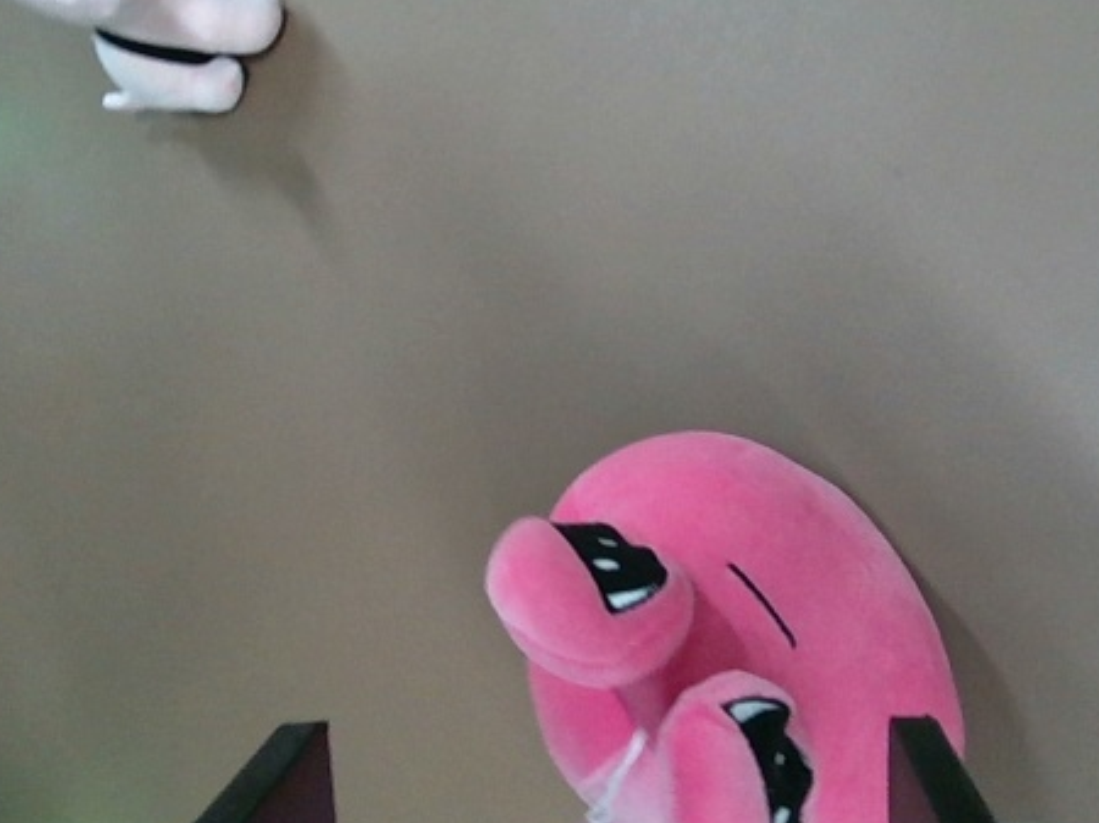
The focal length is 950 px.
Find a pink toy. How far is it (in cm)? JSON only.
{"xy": [724, 631], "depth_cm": 29.0}
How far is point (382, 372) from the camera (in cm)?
55.6
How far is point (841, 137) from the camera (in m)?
0.45
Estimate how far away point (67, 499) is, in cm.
67.2
